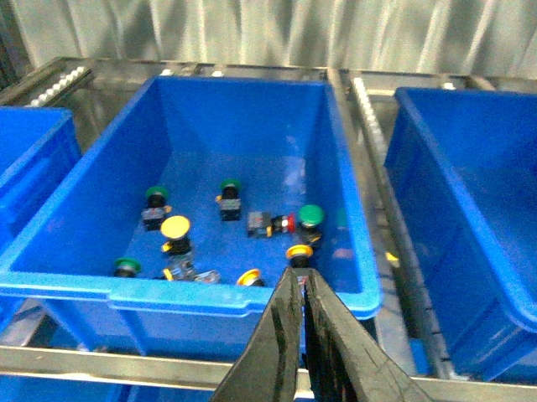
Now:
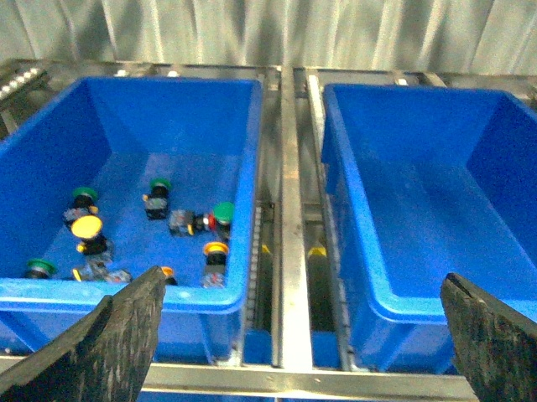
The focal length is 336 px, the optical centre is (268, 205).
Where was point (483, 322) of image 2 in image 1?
on the gripper
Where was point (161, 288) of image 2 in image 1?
on the gripper
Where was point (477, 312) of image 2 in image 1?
on the gripper
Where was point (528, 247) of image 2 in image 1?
out of view
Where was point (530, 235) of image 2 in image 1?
out of view
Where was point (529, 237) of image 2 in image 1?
out of view
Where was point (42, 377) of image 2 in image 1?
on the gripper
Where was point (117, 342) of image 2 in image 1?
on the gripper
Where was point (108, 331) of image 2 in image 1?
on the gripper
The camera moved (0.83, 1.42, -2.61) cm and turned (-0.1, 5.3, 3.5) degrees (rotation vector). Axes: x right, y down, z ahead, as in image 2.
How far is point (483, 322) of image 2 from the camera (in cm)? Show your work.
Match in image 1: it moves with the camera, so can't triangulate
Estimated depth ≈ 8.2 cm
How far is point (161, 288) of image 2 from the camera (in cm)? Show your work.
Match in image 1: it moves with the camera, so can't triangulate
Estimated depth ≈ 9.8 cm
